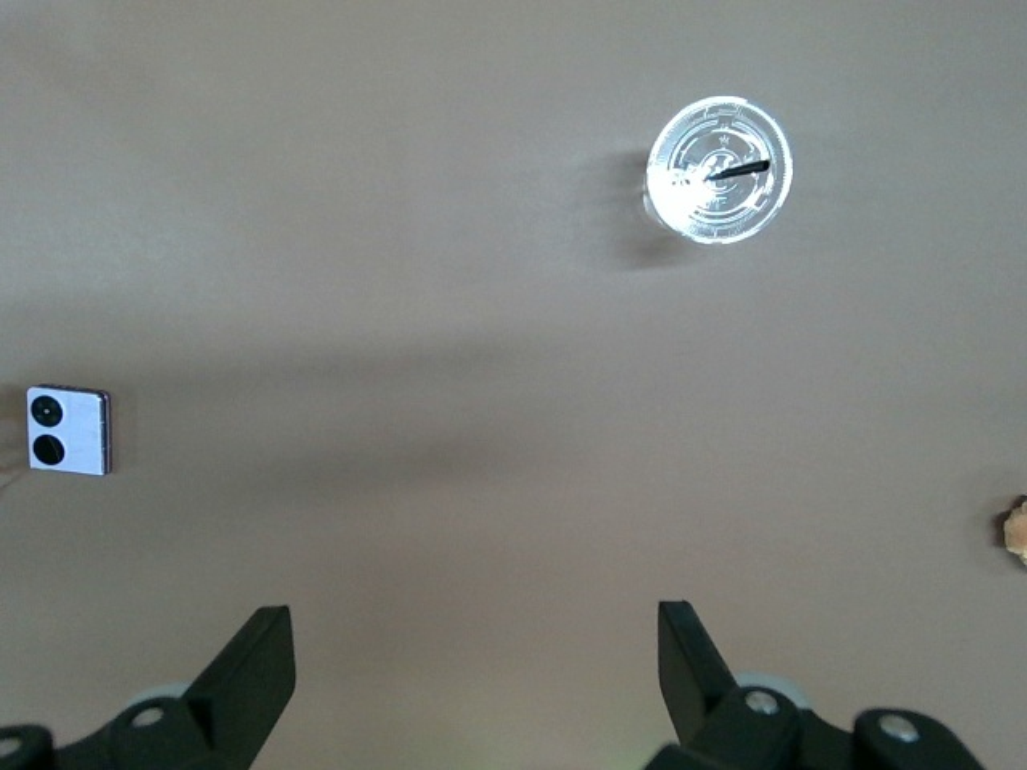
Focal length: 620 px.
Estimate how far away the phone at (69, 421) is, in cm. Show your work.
Physical size ~ 8.5 cm
Edges: (69, 389), (69, 472)
Apparent size = 472 - 389 = 83 px
Distance from the camera = focal length * physical size / apparent size = 620 * 8.5 / 83 = 63.5 cm
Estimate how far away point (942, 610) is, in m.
0.622
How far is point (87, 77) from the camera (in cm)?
55.9
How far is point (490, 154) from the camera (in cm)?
55.7
